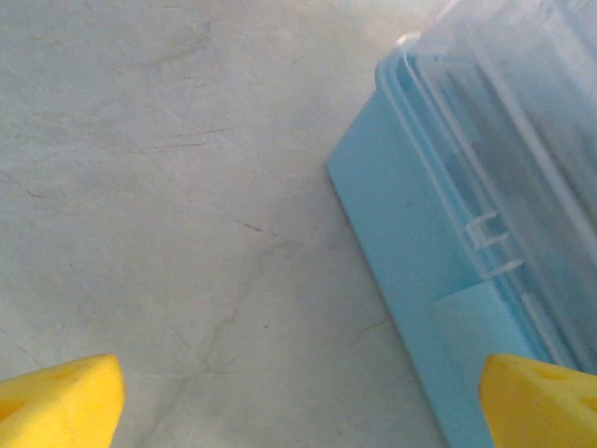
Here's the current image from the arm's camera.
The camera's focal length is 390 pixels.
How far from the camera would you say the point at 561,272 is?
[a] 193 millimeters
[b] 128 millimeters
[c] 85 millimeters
b

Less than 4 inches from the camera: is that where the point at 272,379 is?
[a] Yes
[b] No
b

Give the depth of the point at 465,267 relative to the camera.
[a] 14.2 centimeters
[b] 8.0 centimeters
a

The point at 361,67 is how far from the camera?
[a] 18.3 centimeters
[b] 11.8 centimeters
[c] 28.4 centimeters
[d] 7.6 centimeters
c

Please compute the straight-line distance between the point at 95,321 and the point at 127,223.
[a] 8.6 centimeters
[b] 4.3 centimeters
b

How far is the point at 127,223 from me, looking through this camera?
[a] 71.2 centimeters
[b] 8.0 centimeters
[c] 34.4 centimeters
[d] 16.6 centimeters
d

